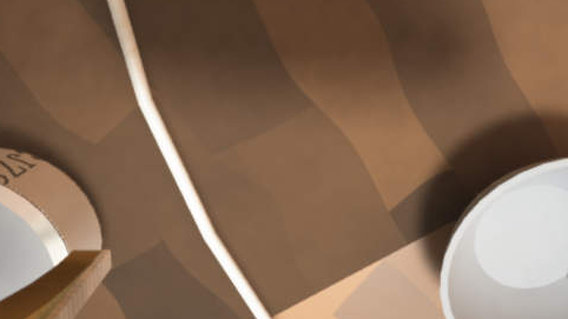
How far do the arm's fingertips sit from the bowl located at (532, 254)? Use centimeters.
14.7 centimeters
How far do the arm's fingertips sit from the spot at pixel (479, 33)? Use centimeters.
12.4 centimeters
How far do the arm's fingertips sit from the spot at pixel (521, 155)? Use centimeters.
13.2 centimeters
